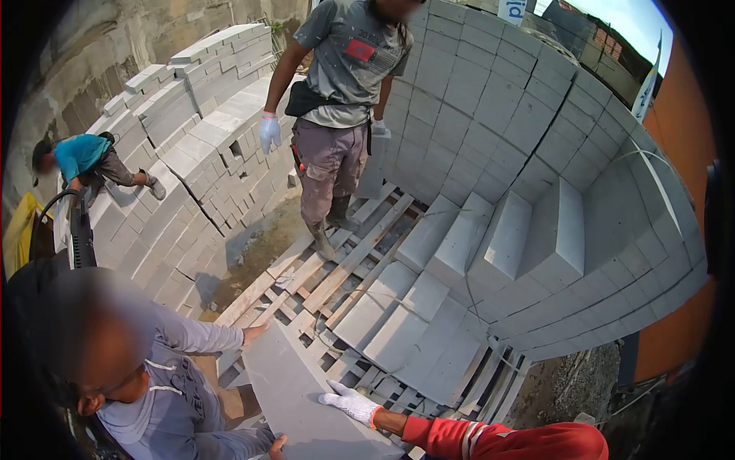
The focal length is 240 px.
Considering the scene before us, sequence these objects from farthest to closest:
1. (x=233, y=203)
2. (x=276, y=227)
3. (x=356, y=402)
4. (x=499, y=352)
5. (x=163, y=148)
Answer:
1. (x=276, y=227)
2. (x=233, y=203)
3. (x=163, y=148)
4. (x=499, y=352)
5. (x=356, y=402)

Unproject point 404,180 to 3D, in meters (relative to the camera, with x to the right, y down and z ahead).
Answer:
(0.340, -0.327, 1.897)

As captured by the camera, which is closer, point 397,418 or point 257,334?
point 397,418

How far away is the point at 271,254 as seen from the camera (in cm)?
270.8

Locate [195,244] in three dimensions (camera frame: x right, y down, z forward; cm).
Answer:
(-172.5, 24.6, 197.3)

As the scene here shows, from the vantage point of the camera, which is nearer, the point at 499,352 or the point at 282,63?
the point at 282,63

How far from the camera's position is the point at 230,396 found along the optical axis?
57.7 centimetres

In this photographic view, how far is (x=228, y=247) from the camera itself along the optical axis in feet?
8.305

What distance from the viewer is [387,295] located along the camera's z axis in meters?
1.340

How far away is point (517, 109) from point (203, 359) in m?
1.877

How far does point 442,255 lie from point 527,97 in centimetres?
97.7

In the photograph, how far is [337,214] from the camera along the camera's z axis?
1638 mm

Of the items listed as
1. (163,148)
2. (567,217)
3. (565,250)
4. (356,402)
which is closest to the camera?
(356,402)

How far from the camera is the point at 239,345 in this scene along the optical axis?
621 mm

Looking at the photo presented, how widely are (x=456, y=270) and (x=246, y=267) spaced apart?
2.485 meters

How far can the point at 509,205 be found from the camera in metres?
1.184

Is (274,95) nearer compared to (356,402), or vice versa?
(356,402)

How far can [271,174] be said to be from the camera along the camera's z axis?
278.9cm

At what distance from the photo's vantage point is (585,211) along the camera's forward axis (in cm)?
85.3

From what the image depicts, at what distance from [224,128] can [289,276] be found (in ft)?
5.077

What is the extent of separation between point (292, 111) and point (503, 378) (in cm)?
198.9

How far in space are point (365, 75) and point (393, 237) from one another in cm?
126.0

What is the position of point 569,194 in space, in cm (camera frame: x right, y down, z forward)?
(112.4, -14.2, 90.6)
